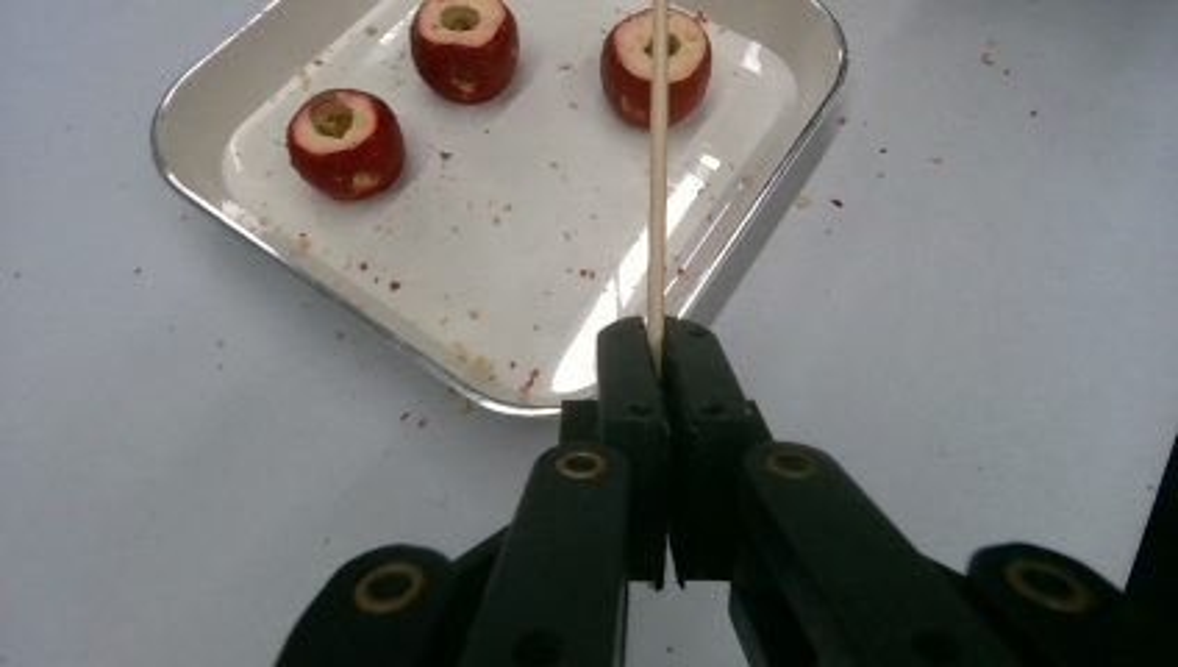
1. Before I do anything, I need to know how wide the cored red fruit slice at pixel (x=345, y=143) is. (Unit: cm)
2.9 centimeters
2. What's the z-distance of the cored red fruit slice at pixel (x=345, y=143) from the camera, in cm?
15.1 centimeters
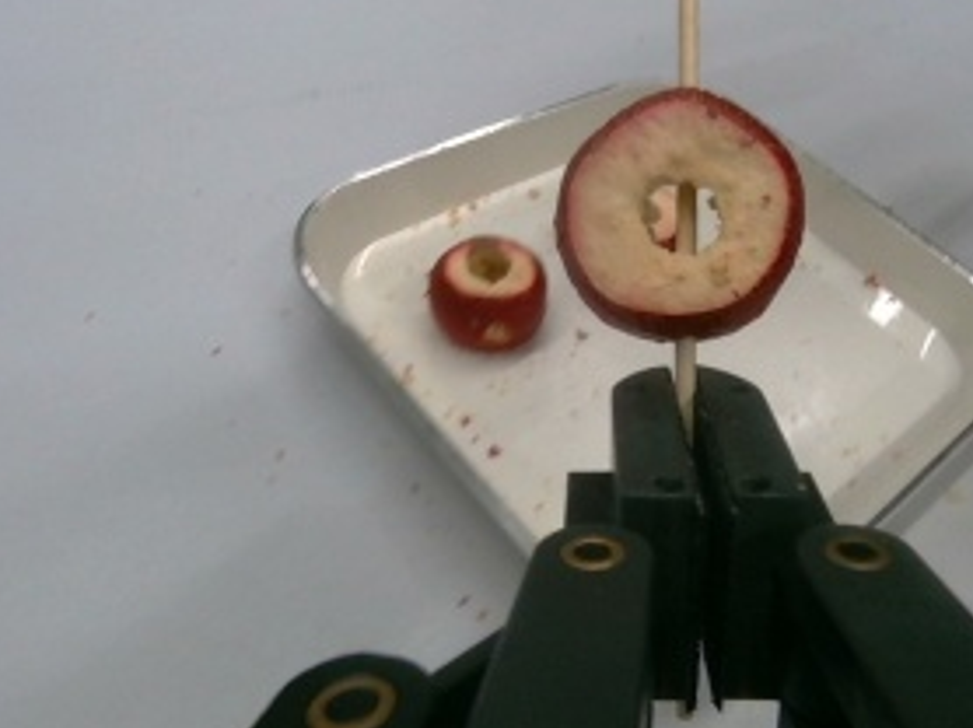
3. What's the z-distance of the cored red fruit slice at pixel (x=680, y=138) from the camera, in cm?
7.8 centimeters
